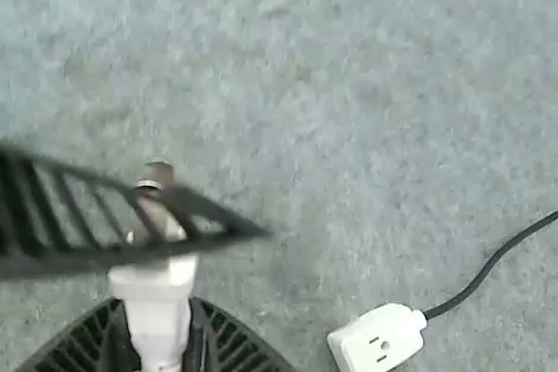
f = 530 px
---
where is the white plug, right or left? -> right
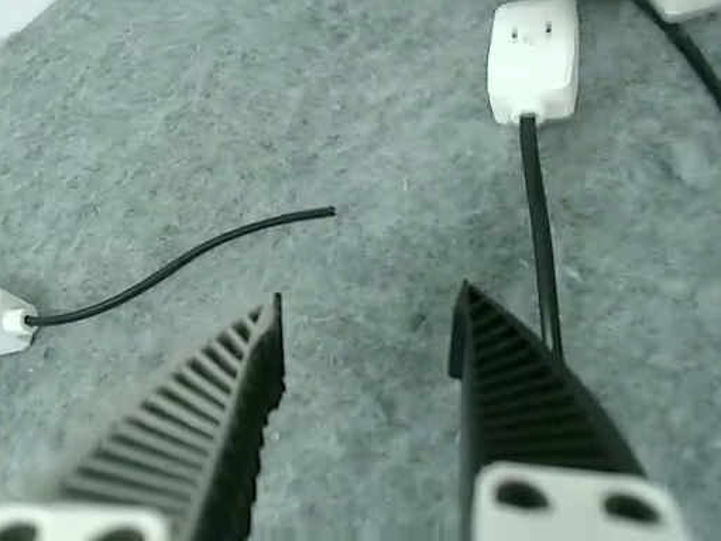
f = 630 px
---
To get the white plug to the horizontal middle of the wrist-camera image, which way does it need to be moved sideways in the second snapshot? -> left
